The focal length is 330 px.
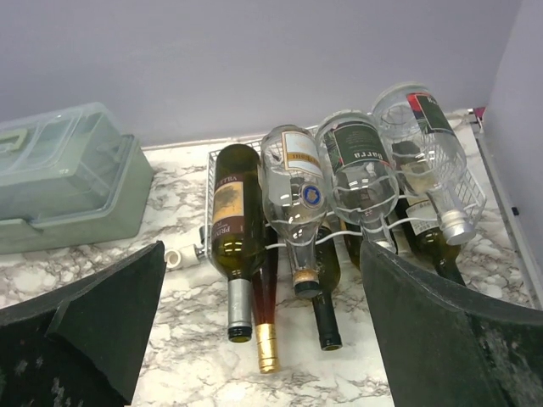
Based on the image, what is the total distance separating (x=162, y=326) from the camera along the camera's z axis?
56.7 cm

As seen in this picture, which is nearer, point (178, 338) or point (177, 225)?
point (178, 338)

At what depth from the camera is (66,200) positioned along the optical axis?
58.8cm

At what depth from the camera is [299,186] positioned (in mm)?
434

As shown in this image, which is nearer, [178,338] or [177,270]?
[178,338]

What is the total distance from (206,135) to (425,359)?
79.3 cm

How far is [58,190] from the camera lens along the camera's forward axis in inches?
22.40

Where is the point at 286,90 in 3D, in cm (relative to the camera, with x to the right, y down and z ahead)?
(2.5, -24.3, 69.7)

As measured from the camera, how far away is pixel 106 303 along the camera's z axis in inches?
3.84

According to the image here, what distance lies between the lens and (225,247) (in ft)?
1.379

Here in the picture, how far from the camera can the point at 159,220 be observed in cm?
70.4

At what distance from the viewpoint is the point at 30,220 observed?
616mm

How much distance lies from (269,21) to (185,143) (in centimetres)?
37.0

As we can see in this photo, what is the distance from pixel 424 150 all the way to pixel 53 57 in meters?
0.724

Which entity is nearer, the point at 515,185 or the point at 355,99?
the point at 515,185

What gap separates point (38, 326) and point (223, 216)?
0.368 meters

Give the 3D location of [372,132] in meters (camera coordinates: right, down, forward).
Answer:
(0.135, -0.101, 0.458)
